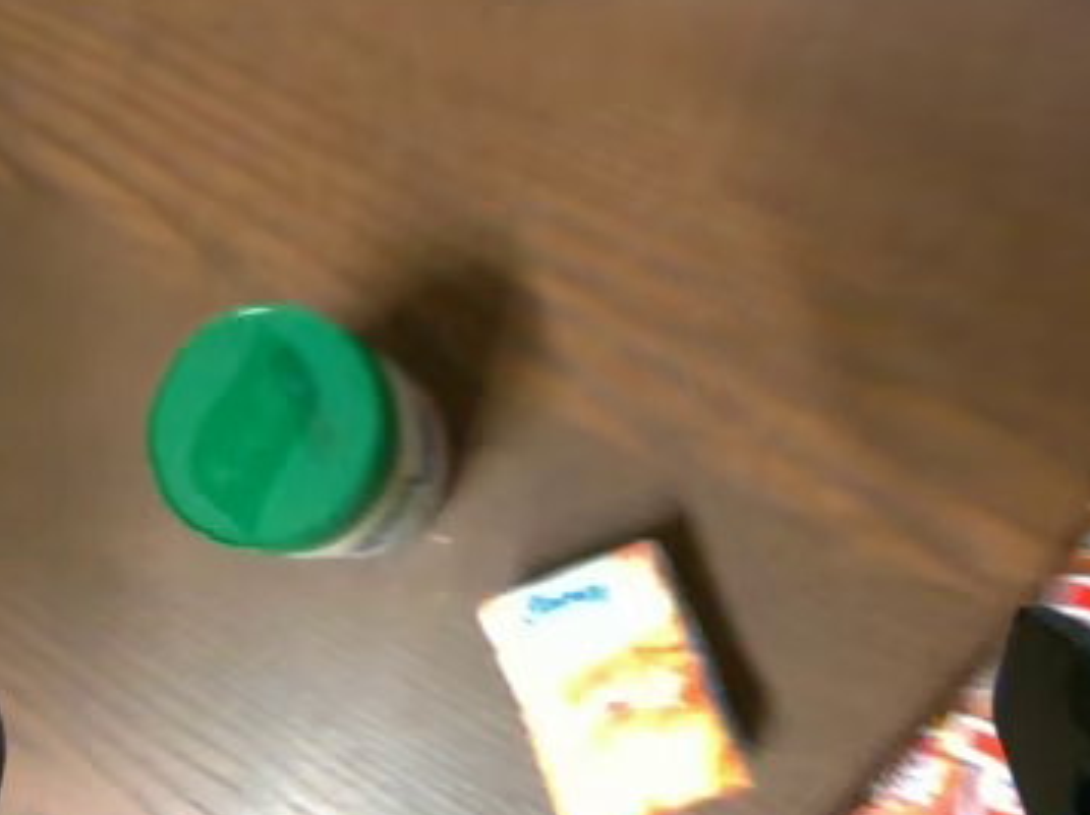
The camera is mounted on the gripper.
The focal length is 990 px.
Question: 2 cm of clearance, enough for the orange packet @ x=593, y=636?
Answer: no

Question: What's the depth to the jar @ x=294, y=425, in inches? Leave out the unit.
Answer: 10.1

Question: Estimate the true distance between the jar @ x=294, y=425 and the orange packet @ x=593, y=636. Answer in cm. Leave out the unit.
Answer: 10.4

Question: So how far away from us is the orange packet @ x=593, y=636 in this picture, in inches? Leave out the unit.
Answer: 11.0

